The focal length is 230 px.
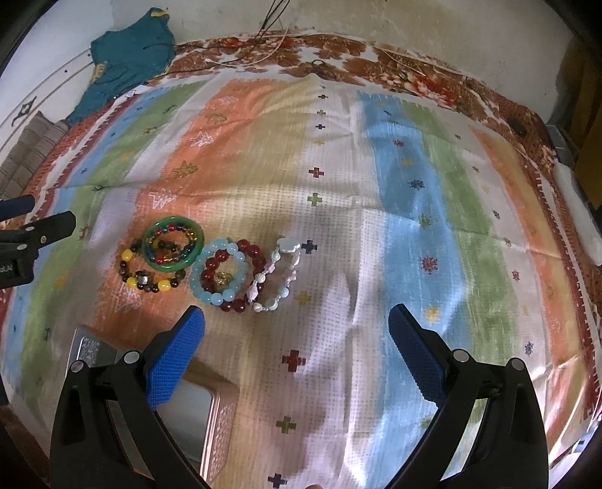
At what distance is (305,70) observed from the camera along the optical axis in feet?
1.645

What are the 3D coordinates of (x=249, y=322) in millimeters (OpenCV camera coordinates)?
(-48, 70, 202)

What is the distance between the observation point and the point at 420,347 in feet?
0.252

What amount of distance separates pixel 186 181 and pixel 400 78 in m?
0.671

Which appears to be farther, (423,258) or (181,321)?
(423,258)

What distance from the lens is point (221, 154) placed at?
306 mm

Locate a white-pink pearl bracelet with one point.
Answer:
(278,275)

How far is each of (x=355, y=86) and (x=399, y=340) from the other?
59.3cm

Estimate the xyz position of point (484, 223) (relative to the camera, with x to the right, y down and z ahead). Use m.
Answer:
(0.289, -0.036, 0.279)

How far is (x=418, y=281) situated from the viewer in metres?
0.227

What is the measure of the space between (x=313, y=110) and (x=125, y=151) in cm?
36.1

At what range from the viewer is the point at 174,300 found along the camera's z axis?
8.09 inches

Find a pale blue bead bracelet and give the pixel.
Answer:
(211, 297)

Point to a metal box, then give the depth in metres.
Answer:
(211, 414), 0.104 metres

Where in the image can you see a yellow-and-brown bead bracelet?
[132, 281]

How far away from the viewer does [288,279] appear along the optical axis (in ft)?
0.719

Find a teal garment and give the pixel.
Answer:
(128,53)

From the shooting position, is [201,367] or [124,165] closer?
[201,367]

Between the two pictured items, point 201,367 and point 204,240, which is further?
point 204,240

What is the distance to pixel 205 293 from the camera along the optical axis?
0.199 m

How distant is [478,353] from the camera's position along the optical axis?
18.5 centimetres

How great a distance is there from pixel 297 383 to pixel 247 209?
0.623 feet

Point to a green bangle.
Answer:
[199, 241]
